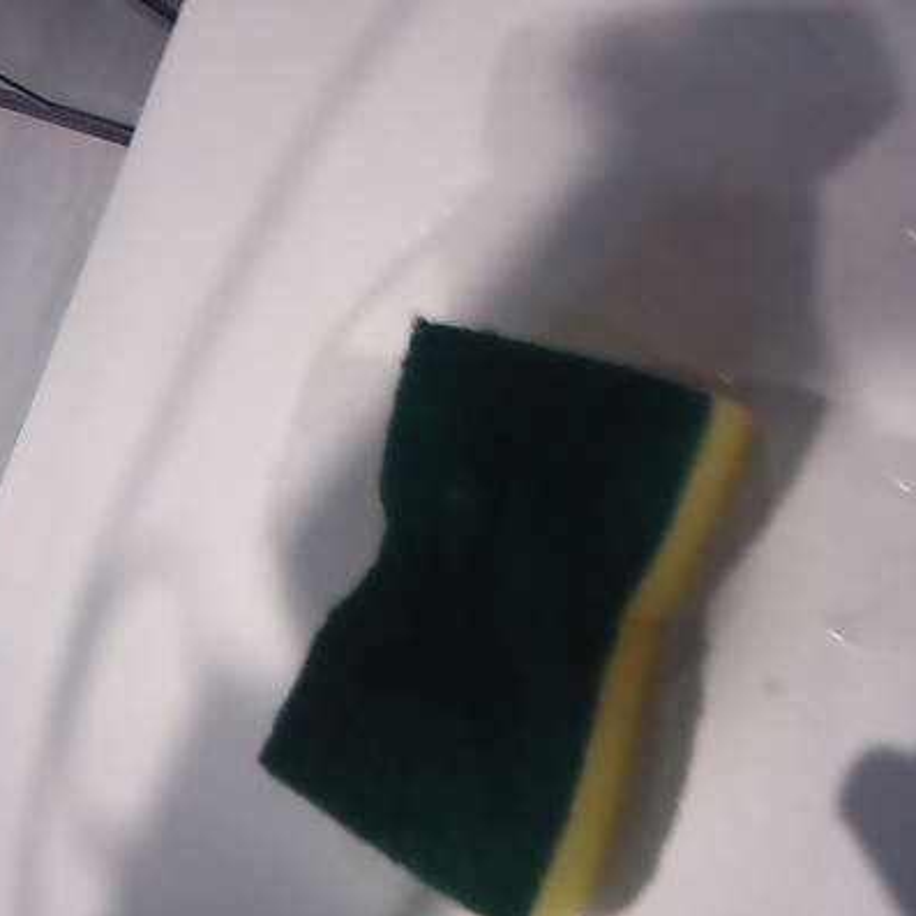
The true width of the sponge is 63 millimeters.
